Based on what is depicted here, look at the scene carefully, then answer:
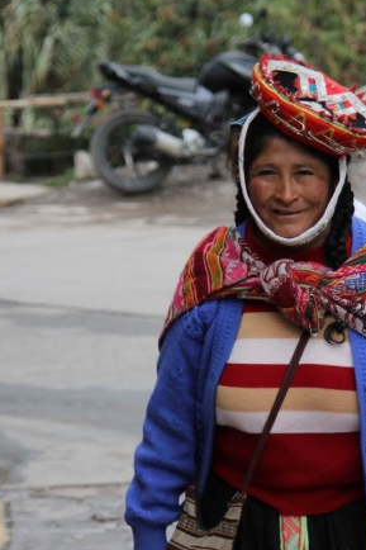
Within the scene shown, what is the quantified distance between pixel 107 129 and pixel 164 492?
13079 millimetres

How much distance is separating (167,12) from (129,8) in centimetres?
153

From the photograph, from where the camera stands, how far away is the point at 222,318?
118 inches

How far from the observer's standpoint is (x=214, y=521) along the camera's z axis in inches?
119

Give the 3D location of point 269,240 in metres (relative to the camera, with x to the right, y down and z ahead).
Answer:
(0.16, -0.07, 3.02)

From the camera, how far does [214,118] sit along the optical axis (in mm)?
15547

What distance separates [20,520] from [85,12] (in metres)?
16.1

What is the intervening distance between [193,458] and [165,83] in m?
12.9

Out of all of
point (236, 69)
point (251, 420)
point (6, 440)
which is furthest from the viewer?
point (236, 69)

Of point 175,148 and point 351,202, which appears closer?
point 351,202

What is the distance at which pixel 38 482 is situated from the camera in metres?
6.60

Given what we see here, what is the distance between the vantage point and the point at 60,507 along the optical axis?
20.4ft

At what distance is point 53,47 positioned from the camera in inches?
846

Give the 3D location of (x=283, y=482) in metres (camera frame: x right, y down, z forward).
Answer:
(0.19, 0.39, 2.97)

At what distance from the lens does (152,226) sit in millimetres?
14232

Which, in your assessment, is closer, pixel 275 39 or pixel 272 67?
pixel 272 67

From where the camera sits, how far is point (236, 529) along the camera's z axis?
2.95 meters

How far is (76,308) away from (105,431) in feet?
10.3

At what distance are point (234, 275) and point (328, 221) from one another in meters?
0.20

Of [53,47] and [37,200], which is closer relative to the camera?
[37,200]

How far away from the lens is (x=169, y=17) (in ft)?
65.5

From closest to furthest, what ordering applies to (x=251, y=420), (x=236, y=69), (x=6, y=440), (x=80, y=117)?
(x=251, y=420) → (x=6, y=440) → (x=236, y=69) → (x=80, y=117)

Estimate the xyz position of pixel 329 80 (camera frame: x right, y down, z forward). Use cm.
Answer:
(28, -37, 306)
